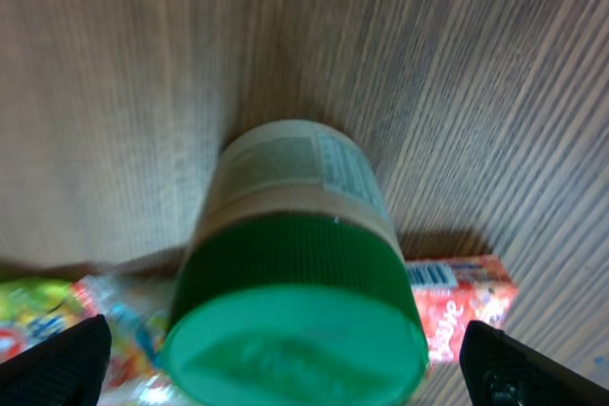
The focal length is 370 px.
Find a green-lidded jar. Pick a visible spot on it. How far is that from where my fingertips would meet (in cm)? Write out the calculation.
Where the fingertips would meet: pixel (284, 336), depth ≈ 9.5 cm
Green-lidded jar: pixel (294, 325), depth ≈ 7.8 cm
Forward = object depth − fingertip depth = 7.8 − 9.5 = -1.7 cm
Right of the fingertips ≈ 0.2 cm
Down from the fingertips ≈ -0.8 cm
Total distance = √(forward² + right² + down²) = √((-1.7)² + 0.2² + (-0.8)²) = 1.9 cm
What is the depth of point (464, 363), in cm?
9.3
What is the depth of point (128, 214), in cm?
16.8
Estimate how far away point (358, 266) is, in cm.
7.8
